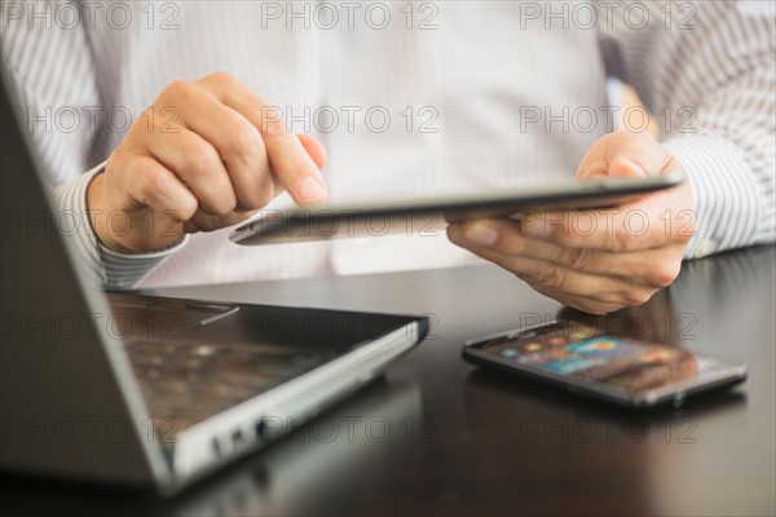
If you stretched a string from the phone screen at pixel column 605, row 361 straight to the laptop keyboard at pixel column 210, row 376, how long would it be? Use a full sentence.
Answer:
The distance of the phone screen at pixel column 605, row 361 from the laptop keyboard at pixel column 210, row 376 is about 175 mm.
How far does the camera sit from the tablet computer at pixel column 439, row 210? Use a full sentence.
Answer:
The tablet computer at pixel column 439, row 210 is at a depth of 576 mm.
The point at column 552, row 278 — depth? Use a full sentence.
Answer:
Seen from the camera, the point at column 552, row 278 lies at a depth of 729 mm.
Could you check which is nearer to the camera, the point at column 565, row 261 or the point at column 463, row 383? Use a full sentence.
Answer:
The point at column 565, row 261 and the point at column 463, row 383 differ in depth, and the closer of them is the point at column 463, row 383.
How far apart are the tablet computer at pixel column 439, row 210 and the point at column 752, row 438 in real space, point to point? Use a full sentence.
Answer:
The 3D distance between the tablet computer at pixel column 439, row 210 and the point at column 752, row 438 comes to 156 mm.
How far into the scene is the laptop keyboard at pixel column 210, row 376, counting from the camera? Use a full sentence.
Answer:
Looking through the camera, the laptop keyboard at pixel column 210, row 376 is about 575 mm away.
